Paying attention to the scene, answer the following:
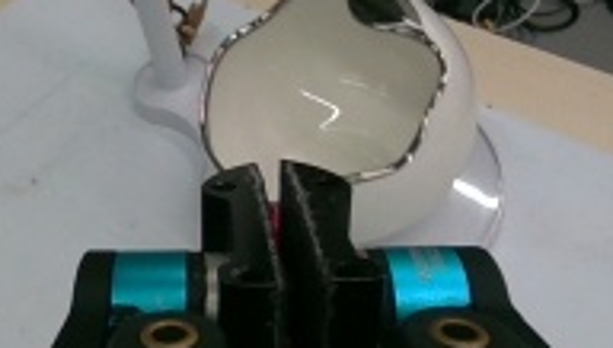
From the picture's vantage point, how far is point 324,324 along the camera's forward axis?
8.1 cm

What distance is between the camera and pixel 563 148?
16.41 inches

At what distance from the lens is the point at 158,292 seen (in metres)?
0.083

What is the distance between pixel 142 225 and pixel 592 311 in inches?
9.43

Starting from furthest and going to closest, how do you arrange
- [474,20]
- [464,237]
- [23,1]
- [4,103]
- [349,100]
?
[474,20] > [23,1] > [4,103] > [349,100] > [464,237]

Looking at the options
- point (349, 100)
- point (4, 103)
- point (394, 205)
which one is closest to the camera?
point (394, 205)

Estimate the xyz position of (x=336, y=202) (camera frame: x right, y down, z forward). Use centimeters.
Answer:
(0.4, 0.4, 10.0)

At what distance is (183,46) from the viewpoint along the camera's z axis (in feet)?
1.537

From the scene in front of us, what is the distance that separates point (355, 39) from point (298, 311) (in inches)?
11.63

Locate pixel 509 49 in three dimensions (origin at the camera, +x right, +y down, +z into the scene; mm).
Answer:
(135, -84, 502)

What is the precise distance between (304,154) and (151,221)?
99mm

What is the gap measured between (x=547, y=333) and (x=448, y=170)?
0.310ft

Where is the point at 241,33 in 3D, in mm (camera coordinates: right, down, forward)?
(-36, -74, 369)

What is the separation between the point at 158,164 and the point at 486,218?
0.197 m

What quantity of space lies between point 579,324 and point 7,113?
1.267 feet

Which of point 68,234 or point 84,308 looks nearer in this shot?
point 84,308

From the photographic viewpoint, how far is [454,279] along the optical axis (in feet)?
0.285

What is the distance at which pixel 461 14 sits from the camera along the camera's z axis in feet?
4.836

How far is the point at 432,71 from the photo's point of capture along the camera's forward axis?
12.52 inches

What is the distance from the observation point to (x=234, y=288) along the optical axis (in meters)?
0.080

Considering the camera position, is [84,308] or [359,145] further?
[359,145]

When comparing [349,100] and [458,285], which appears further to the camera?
[349,100]

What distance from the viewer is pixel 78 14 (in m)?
0.551
